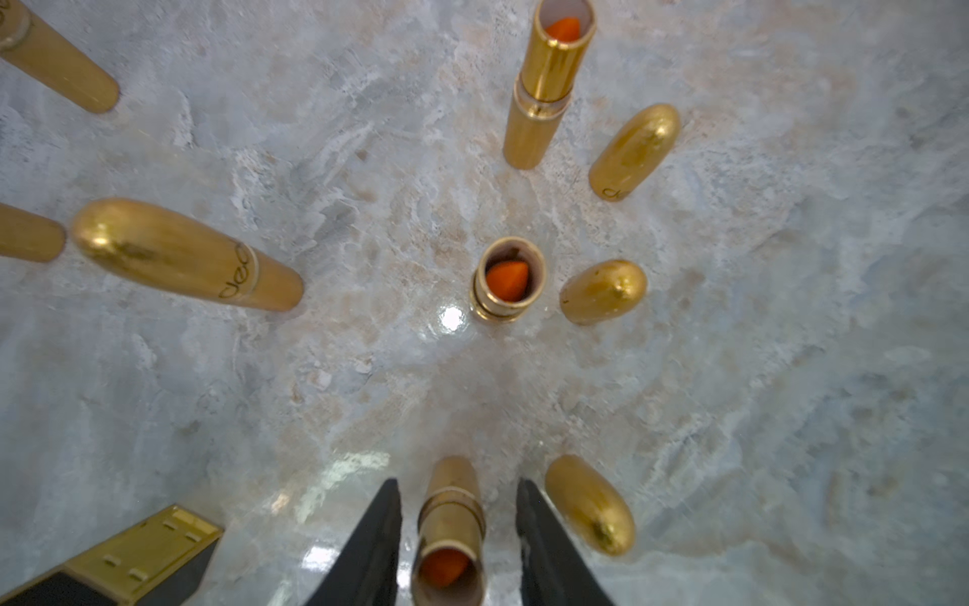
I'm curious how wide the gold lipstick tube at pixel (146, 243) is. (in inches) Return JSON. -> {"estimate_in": 0.7}
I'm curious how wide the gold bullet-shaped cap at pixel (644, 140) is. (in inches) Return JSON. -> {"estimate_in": 0.7}
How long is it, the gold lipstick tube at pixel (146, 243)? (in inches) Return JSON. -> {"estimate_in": 2.7}
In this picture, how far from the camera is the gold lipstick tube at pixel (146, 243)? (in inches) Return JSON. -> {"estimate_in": 2.9}
